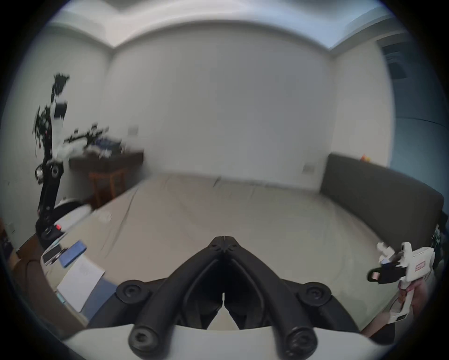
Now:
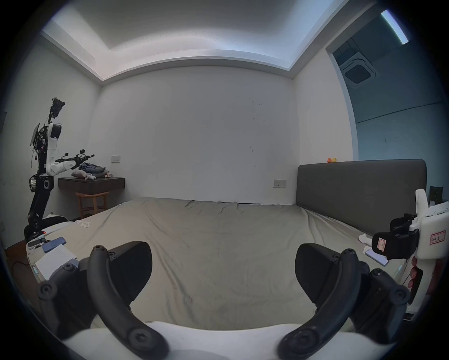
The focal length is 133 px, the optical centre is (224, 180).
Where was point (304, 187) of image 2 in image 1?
[333, 177]
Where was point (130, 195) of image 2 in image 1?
[149, 168]
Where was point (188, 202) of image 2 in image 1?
[215, 180]
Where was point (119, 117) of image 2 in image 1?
[134, 85]
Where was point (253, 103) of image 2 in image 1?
[290, 79]
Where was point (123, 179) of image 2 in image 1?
[141, 153]
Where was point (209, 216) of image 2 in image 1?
[241, 200]
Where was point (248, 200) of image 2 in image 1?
[276, 182]
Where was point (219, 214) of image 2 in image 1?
[251, 198]
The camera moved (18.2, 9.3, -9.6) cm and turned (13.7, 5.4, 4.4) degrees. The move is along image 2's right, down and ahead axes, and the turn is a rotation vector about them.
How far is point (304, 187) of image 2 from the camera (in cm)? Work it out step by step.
In image 1: (333, 177)
Lens distortion: too large to triangulate
Depth ~ 137.1 cm
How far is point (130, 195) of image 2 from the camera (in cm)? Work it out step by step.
In image 1: (149, 168)
Lens distortion: too large to triangulate
Depth ~ 145.7 cm
